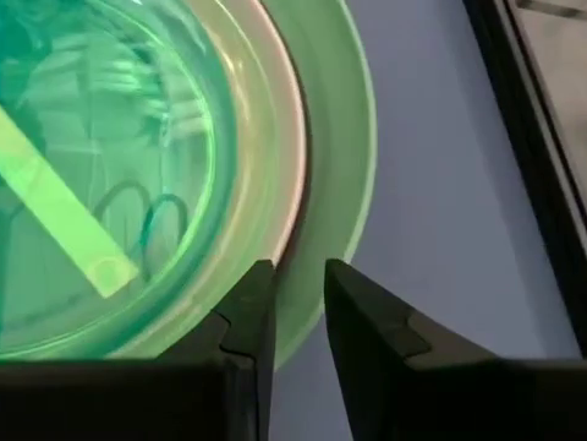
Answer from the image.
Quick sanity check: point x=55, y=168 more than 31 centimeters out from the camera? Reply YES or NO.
NO.
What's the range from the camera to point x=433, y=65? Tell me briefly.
Relative to the camera, point x=433, y=65 sits at a depth of 24.3 centimeters.
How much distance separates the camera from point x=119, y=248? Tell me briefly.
Looking through the camera, point x=119, y=248 is about 12.8 centimeters away.
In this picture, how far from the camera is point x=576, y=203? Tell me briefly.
The distance from the camera to point x=576, y=203 is 23.1 centimeters.
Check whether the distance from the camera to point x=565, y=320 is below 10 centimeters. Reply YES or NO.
NO.
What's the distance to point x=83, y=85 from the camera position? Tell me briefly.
Point x=83, y=85 is at a depth of 13.8 centimeters.
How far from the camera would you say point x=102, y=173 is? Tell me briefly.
In this image, the depth of point x=102, y=173 is roughly 13.3 centimeters.
